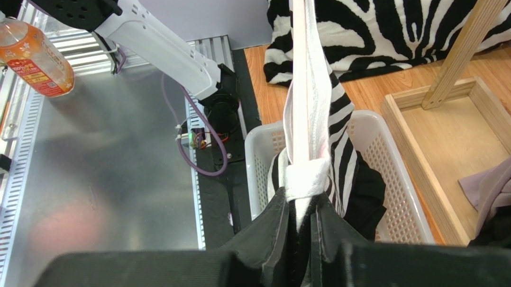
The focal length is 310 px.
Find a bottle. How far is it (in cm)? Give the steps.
Location: (32, 51)
Edge pixels: (19, 76), (48, 40)
Size in the image = √((48 − 19)² + (76 − 40)²) = 46 px
Real size ≈ 10.0 cm
Depth = focal length × real size ÷ size in the image = 310 × 10.0 ÷ 46 = 67.4 cm
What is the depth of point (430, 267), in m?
0.033
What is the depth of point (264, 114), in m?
0.720
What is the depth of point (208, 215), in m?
0.591
